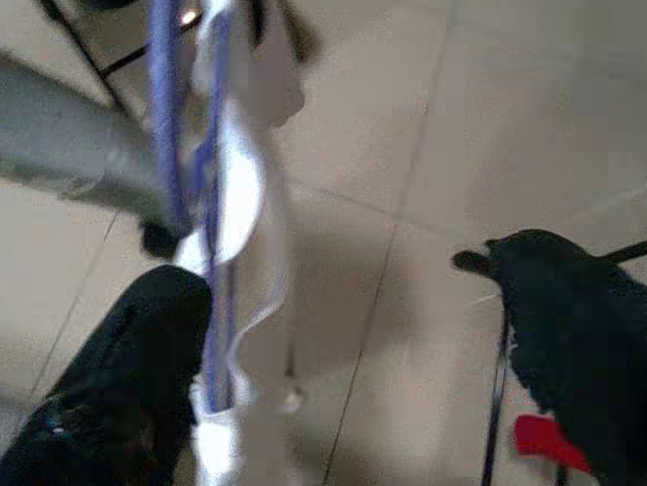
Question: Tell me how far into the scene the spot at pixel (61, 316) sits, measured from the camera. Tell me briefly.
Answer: Roughly 854 mm from the viewpoint.

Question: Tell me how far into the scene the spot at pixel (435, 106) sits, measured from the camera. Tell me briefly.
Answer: Roughly 1042 mm from the viewpoint.

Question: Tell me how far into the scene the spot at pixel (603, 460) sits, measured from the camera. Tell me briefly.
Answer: Roughly 67 mm from the viewpoint.

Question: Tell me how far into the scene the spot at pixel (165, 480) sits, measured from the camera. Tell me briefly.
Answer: Roughly 68 mm from the viewpoint.

